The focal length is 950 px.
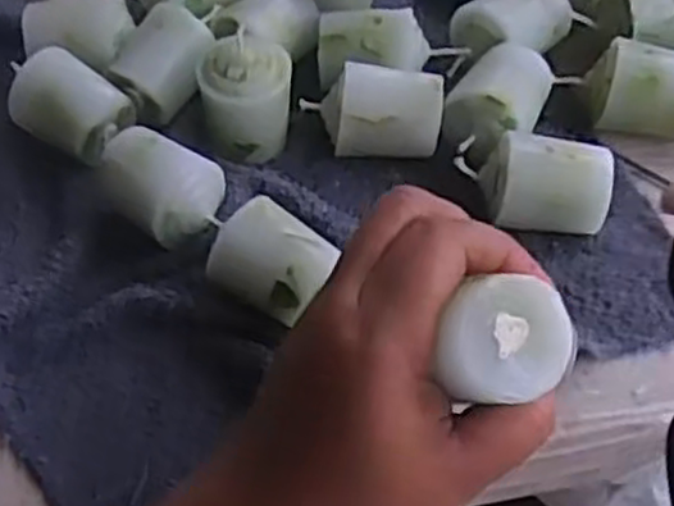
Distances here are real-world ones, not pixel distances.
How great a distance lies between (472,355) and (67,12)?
0.910ft

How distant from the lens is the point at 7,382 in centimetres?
34.8

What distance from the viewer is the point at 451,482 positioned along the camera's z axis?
0.833 ft

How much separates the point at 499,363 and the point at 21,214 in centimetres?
23.0

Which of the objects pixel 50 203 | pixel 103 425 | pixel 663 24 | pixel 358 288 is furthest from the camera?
pixel 663 24

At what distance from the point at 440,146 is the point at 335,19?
0.072 m

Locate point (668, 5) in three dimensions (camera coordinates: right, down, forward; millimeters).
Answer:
(145, -108, 431)

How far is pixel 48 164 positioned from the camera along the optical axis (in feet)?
1.309

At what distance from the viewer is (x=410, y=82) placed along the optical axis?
398 mm

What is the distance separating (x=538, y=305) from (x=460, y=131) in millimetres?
162

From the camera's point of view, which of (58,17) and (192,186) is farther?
(58,17)

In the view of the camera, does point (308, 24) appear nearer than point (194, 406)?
No

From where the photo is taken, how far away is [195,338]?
1.155ft

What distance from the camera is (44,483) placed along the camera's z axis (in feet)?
1.073

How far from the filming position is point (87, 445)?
0.336 meters

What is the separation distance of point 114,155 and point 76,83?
0.143ft

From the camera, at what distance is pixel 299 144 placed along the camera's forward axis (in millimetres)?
419

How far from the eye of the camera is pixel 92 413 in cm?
34.5

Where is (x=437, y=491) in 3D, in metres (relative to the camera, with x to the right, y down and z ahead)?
(0.027, 0.064, 0.253)

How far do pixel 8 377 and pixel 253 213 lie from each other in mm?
110

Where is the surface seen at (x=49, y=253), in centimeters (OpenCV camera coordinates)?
(-11.4, 0.0, 37.4)

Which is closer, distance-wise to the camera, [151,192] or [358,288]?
[358,288]

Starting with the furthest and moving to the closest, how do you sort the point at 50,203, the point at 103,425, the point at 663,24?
the point at 663,24 > the point at 50,203 > the point at 103,425
